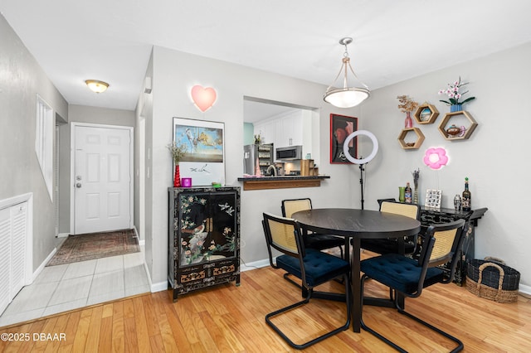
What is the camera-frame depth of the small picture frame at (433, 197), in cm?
325.8
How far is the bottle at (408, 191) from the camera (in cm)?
348.4
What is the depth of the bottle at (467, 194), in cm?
293.0
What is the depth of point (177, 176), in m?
2.568
